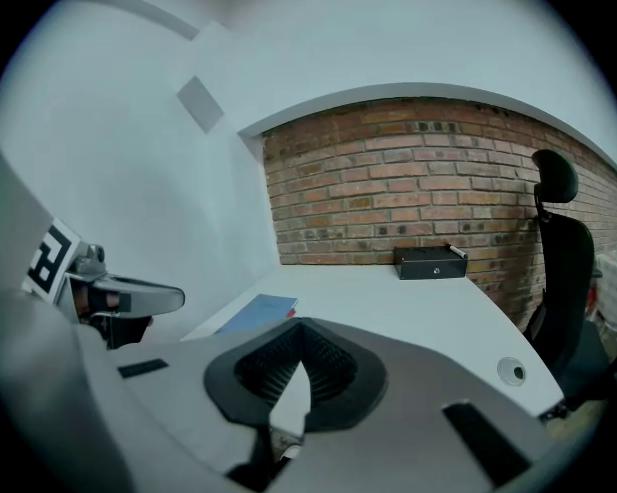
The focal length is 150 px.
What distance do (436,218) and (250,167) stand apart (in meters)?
0.832

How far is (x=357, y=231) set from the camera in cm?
62.5

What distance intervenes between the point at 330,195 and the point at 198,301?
2.299 ft

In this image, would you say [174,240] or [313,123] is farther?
[313,123]

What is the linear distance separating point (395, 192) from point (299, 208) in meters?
0.419

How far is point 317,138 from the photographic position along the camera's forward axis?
58.1 centimetres

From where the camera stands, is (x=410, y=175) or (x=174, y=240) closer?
(x=174, y=240)

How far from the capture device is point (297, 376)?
0.213 m

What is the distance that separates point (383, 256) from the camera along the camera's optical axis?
0.611 m

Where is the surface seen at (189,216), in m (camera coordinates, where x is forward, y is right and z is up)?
(0.490, -0.464, 0.117)

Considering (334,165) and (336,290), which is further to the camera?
(334,165)

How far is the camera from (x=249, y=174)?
623mm

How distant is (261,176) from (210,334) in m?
0.690

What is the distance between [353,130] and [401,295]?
643mm

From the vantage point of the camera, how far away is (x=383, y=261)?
61.4 centimetres

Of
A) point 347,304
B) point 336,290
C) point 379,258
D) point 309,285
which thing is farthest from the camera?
point 379,258

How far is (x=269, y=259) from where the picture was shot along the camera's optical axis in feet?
2.414

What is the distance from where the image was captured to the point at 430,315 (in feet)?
0.942

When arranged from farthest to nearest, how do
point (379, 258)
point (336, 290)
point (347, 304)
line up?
point (379, 258)
point (336, 290)
point (347, 304)

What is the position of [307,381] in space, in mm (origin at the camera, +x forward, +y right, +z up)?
(202, 0, -225)

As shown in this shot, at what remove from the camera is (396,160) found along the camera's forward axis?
1.647ft

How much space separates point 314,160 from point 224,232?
49.1cm

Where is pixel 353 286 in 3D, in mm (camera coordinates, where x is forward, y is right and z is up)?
(487, 151, -134)
